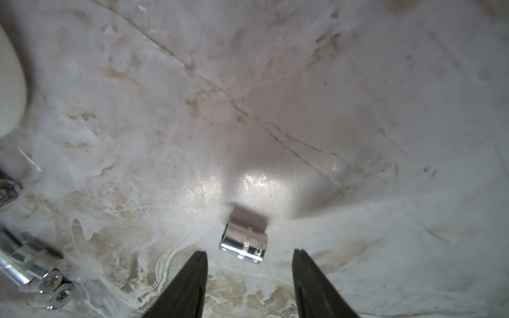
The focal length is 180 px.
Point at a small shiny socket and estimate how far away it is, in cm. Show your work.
Position in the image: (242, 242)
Edges: (223, 233), (265, 250)
Apparent size = sqrt((265 - 223)^2 + (250 - 233)^2) = 45 px
Real size ≈ 2.6 cm
Distance from the camera = focal length * real size / apparent size = 180 * 2.6 / 45 = 10.4 cm
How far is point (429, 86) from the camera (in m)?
0.071
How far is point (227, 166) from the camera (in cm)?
9.8
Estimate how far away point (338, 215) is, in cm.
10.4
